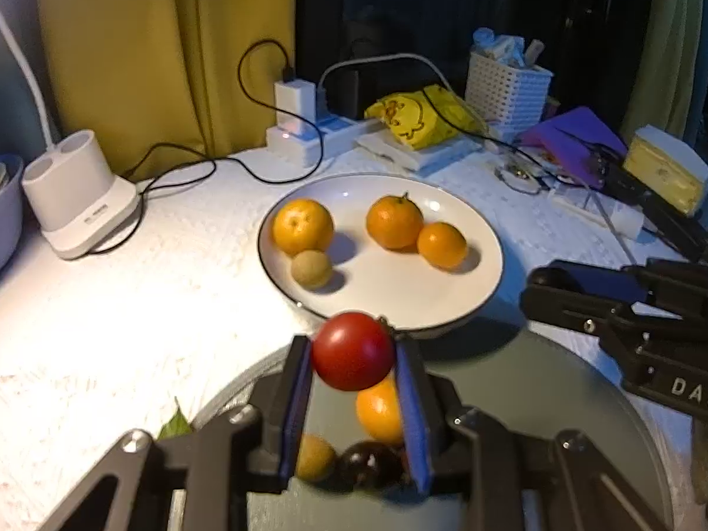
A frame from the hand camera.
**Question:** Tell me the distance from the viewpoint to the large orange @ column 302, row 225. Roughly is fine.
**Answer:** 10 inches, roughly.

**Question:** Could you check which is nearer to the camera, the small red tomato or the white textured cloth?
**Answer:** The small red tomato sits closer.

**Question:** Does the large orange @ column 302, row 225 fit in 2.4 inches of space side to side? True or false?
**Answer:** true

